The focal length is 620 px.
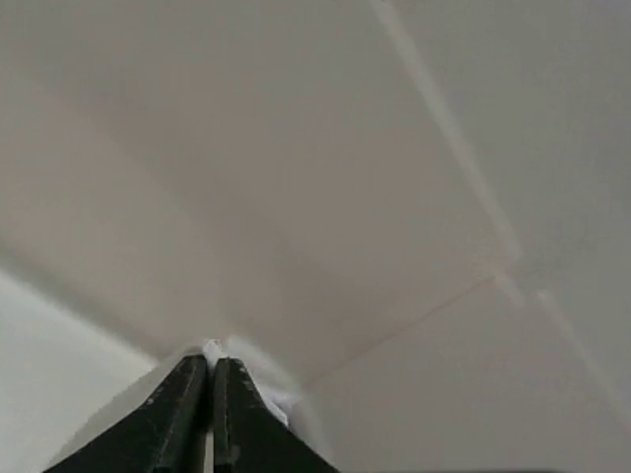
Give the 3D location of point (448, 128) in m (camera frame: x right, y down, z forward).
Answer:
(0.164, -0.134, 0.830)

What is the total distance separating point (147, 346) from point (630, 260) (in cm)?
83.0

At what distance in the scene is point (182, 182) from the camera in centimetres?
75.6

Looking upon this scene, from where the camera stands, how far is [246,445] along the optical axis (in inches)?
3.44

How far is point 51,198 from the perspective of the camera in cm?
71.2

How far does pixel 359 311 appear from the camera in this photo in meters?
1.037

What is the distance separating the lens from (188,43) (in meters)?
0.644

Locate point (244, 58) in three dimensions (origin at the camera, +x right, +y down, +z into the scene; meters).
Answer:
(-0.077, -0.187, 0.674)

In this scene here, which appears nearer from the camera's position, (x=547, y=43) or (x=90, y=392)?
(x=90, y=392)

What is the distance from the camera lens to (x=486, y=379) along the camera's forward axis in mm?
988

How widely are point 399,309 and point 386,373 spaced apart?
11.6 centimetres

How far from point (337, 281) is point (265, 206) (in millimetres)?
207

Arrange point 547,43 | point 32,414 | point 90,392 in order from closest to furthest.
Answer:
point 32,414
point 90,392
point 547,43

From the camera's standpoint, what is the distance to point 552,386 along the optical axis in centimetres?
93.4

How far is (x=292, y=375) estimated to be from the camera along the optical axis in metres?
1.109

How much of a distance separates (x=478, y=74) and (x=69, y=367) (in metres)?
0.612

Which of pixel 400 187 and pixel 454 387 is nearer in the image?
pixel 400 187

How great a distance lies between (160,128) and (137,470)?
2.154 feet

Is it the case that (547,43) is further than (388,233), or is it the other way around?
(388,233)

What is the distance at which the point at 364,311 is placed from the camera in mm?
1040

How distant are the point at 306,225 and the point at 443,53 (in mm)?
271

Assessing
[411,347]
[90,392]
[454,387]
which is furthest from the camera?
[411,347]

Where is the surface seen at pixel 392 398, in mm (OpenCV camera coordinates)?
(129, 275, 1052)
